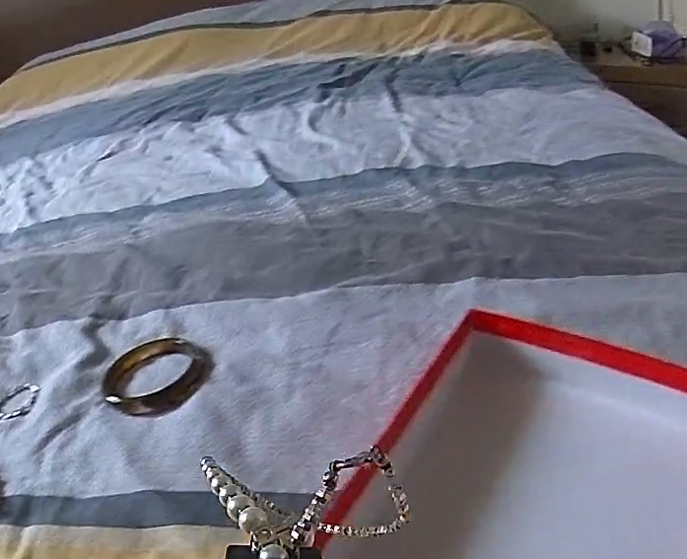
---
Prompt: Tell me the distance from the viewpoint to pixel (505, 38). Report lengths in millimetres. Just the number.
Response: 1296

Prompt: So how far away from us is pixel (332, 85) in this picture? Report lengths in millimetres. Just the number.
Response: 1049

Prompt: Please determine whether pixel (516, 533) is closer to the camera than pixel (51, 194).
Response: yes

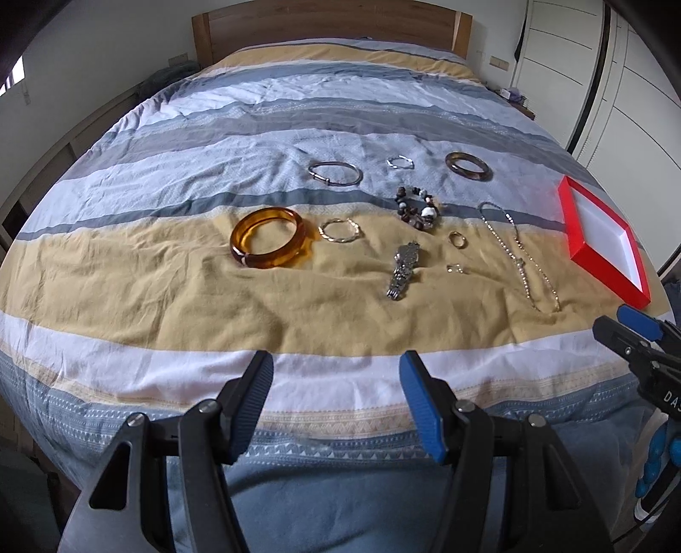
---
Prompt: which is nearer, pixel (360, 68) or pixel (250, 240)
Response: pixel (250, 240)

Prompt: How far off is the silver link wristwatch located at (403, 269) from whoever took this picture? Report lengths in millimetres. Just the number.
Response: 230

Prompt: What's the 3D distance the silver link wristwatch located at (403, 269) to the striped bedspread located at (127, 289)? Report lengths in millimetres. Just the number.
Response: 285

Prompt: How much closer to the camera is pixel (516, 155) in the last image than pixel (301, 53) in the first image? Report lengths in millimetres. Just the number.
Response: 927

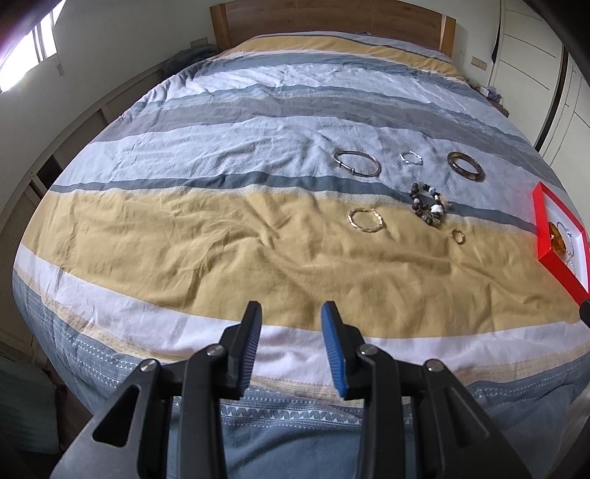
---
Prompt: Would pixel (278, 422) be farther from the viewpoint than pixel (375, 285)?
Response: no

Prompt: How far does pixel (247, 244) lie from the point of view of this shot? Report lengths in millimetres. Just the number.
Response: 234

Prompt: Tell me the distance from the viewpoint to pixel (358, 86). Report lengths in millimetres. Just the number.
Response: 518

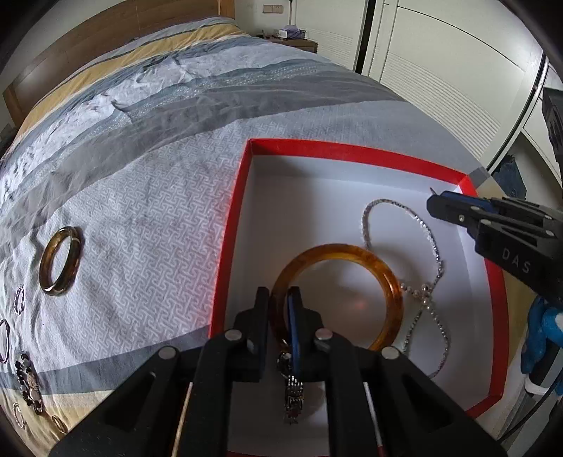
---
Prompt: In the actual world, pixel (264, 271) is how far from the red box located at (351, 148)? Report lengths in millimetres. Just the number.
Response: 109

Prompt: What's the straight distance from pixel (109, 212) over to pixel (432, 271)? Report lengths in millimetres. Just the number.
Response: 284

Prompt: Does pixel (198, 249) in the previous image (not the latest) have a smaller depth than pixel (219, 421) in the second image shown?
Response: no

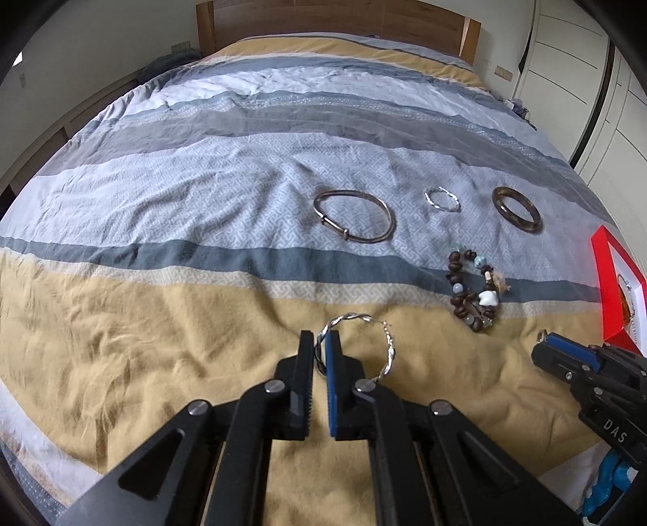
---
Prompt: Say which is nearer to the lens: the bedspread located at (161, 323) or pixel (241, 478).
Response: pixel (241, 478)

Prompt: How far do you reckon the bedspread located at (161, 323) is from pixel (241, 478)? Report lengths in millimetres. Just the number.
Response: 137

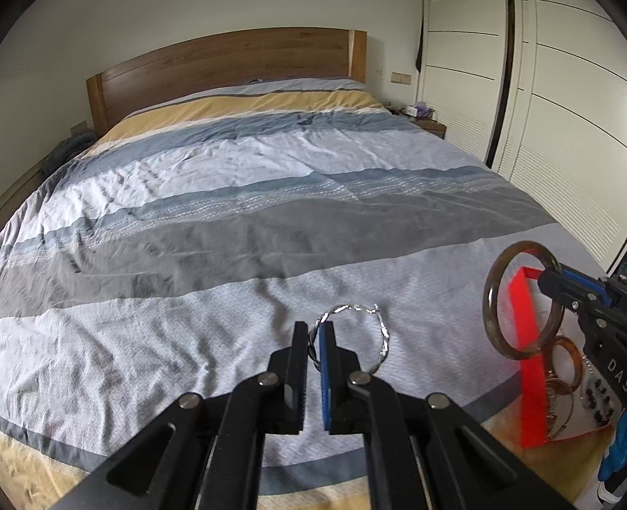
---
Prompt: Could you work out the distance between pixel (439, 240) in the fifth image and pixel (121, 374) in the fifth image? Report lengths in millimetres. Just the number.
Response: 264

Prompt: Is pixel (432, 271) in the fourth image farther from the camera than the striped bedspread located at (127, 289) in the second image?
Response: no

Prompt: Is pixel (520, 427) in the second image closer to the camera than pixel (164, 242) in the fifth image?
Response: yes

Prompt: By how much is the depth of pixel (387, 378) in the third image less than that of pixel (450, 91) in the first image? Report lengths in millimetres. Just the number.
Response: 915

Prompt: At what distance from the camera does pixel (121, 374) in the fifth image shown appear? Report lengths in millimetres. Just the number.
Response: 114

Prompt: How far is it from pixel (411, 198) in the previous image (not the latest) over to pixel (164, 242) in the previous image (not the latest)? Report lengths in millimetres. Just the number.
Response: 226

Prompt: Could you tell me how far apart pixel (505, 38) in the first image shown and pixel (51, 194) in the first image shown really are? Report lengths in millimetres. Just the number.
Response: 1022

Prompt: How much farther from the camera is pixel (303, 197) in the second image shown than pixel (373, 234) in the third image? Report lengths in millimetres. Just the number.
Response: 53

